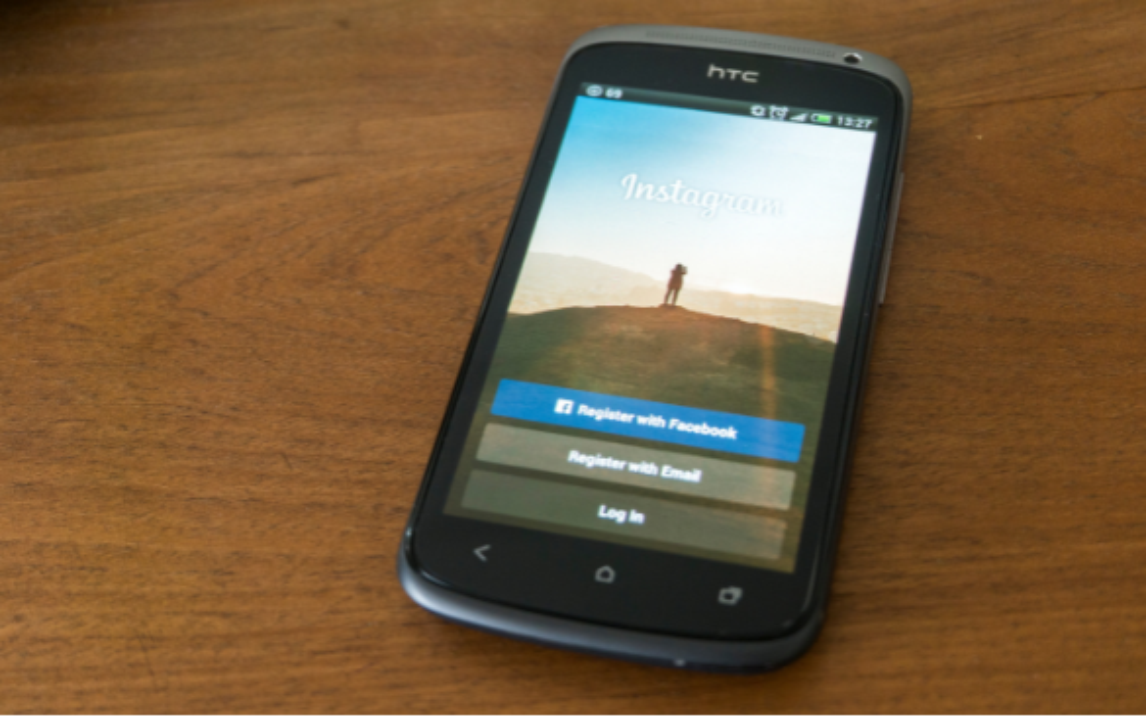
The true width of the htc smartphone at 670,355 is 6.4 centimeters.
